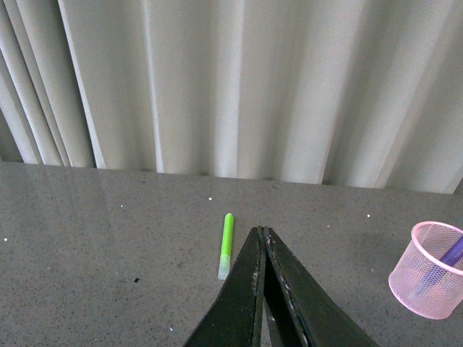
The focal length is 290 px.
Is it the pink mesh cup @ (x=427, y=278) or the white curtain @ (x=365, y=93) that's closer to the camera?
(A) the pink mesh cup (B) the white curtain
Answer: A
